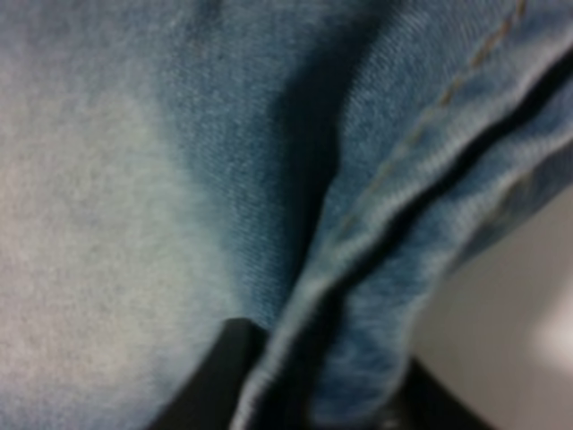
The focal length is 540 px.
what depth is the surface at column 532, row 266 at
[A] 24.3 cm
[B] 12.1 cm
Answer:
B
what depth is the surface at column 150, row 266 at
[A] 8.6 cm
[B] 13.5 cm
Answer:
B
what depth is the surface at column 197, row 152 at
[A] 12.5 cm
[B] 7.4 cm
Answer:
A
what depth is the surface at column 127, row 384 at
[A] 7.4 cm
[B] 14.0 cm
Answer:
B
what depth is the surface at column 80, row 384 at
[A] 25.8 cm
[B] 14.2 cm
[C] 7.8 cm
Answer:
B
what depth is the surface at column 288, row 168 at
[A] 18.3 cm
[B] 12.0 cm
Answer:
B
